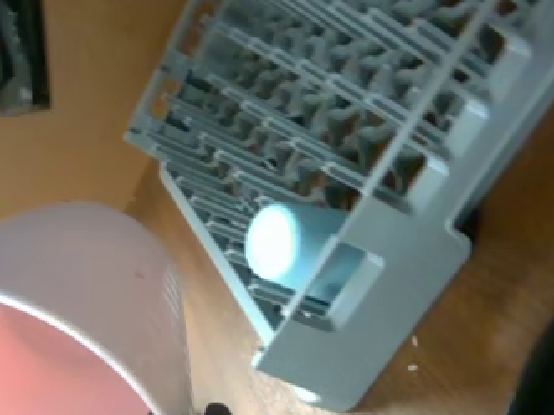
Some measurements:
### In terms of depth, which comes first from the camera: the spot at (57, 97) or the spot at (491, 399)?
the spot at (491, 399)

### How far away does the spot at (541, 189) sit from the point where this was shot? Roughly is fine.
about 0.38 m

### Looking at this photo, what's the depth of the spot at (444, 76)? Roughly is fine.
about 0.33 m

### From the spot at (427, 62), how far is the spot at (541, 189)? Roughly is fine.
about 0.14 m

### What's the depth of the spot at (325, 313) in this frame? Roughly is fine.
about 0.39 m

